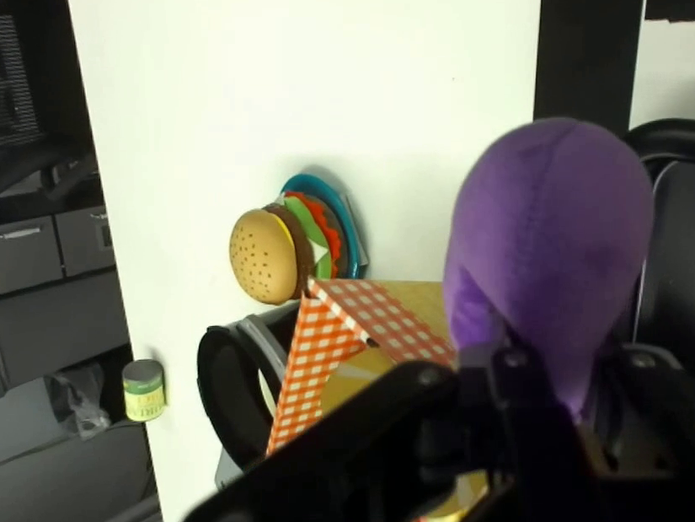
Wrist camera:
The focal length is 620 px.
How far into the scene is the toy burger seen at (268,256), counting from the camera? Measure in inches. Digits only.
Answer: 15.7
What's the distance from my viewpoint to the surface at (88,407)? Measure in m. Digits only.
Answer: 2.401
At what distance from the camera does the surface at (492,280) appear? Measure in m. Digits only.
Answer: 0.146
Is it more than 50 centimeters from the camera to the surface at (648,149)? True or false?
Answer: false
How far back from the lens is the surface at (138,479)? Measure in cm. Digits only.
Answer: 301.9
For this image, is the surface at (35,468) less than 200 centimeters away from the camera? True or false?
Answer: false
